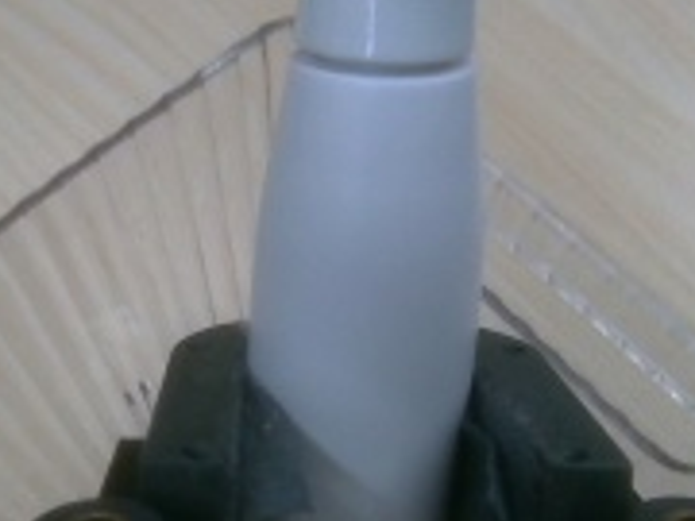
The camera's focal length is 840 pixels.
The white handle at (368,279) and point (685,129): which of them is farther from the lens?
Point (685,129)
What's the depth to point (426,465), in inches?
~3.5 inches
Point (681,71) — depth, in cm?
~28.5 centimeters
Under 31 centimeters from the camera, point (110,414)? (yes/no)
Yes
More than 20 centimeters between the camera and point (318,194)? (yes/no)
No
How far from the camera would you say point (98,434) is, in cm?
~20.7 centimeters
